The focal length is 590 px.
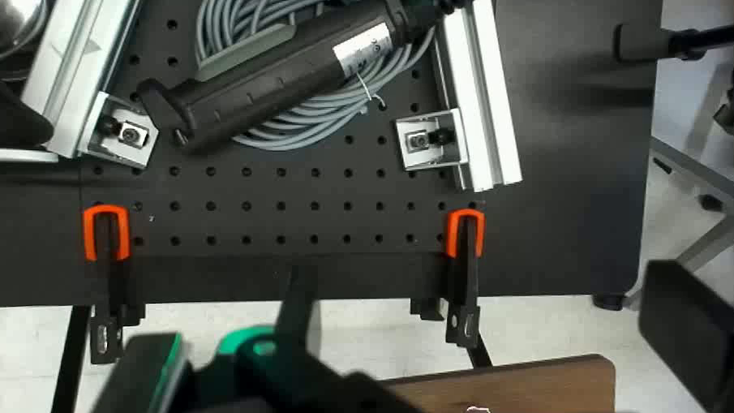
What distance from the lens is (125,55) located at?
0.420 m

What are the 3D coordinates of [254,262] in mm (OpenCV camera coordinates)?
(-87, 43, 461)

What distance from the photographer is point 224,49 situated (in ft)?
1.388

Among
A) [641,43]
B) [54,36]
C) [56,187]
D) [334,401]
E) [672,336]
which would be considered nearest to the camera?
[334,401]

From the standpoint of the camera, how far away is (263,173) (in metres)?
0.449

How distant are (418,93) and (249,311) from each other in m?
0.927

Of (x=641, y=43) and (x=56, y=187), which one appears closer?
(x=56, y=187)

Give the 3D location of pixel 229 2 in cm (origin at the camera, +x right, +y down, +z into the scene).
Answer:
(-9.5, -14.1, 42.0)

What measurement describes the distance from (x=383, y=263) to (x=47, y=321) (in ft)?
3.196

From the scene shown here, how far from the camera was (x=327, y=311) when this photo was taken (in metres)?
1.276

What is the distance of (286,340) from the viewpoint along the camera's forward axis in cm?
11.7

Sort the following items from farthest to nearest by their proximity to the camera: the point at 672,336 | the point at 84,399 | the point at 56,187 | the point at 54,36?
1. the point at 84,399
2. the point at 56,187
3. the point at 54,36
4. the point at 672,336

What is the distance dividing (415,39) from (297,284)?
1.131 ft

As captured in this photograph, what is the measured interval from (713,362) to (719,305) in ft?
0.042

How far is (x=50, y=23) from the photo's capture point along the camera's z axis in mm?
375

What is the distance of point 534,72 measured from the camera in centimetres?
49.5

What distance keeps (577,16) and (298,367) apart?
0.471 m

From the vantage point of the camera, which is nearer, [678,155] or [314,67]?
[314,67]

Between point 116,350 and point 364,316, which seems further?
point 364,316

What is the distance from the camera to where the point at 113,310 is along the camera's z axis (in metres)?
0.408

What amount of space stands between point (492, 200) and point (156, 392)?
428 mm

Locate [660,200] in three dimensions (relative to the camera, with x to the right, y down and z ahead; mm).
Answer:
(707, -16, 1414)

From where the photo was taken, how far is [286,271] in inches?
18.37
